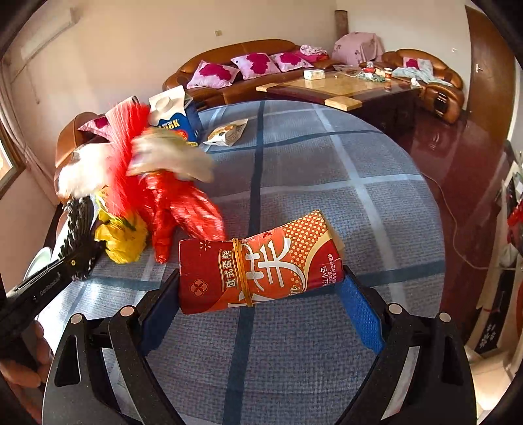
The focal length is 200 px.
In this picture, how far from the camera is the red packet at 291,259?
10.3 cm
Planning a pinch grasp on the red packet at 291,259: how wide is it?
3.7 cm
